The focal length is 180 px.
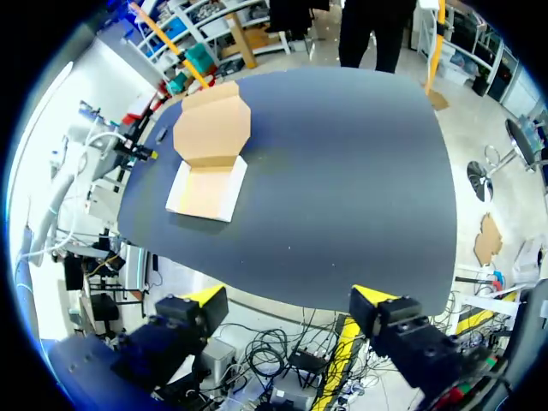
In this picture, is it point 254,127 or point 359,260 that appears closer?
point 359,260

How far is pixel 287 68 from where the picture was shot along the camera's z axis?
1591mm

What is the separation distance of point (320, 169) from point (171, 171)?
47.5 cm

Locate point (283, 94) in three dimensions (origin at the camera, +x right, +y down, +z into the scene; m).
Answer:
(-0.008, -0.374, 0.443)

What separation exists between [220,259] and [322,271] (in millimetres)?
215

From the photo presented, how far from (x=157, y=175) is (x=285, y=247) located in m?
0.546

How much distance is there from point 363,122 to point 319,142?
0.415 feet

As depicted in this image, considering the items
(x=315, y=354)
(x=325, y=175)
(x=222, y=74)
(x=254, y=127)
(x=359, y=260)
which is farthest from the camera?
(x=222, y=74)

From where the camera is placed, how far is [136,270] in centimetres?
124.0

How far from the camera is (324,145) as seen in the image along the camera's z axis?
364 millimetres

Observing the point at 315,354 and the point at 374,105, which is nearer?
the point at 374,105

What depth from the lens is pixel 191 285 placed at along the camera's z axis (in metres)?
1.234

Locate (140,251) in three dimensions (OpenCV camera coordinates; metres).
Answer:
(-1.414, 0.308, 1.298)

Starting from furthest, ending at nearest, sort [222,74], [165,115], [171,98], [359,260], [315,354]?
[171,98], [222,74], [315,354], [165,115], [359,260]

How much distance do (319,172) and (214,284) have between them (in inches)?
45.87

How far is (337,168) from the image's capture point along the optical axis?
34.4 cm

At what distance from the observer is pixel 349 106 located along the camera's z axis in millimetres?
374

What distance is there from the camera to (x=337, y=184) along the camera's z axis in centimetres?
33.6

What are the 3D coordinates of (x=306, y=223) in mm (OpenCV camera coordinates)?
(37, 7, 335)

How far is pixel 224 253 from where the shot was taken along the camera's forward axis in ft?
1.199

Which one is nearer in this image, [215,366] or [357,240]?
[357,240]

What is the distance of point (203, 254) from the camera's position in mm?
380

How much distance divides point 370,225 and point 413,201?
0.351 feet
